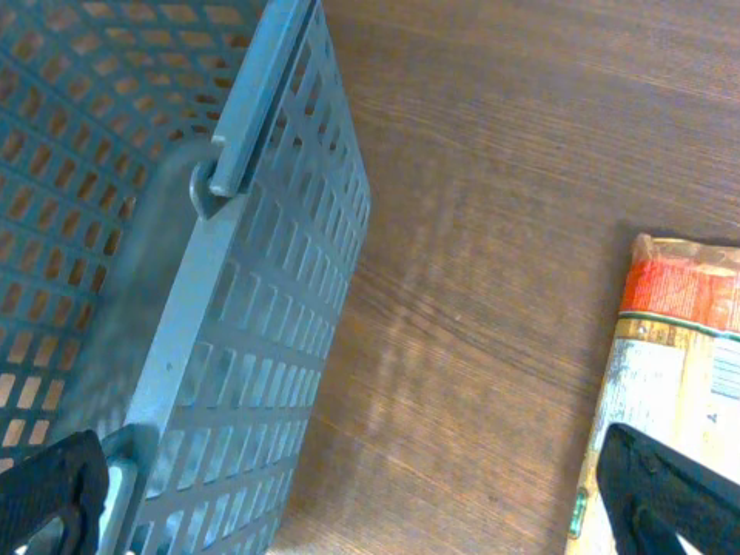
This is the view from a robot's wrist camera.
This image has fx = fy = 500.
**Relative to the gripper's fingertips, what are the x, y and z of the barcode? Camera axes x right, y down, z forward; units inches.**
(9.8, 0.8, 9.1)

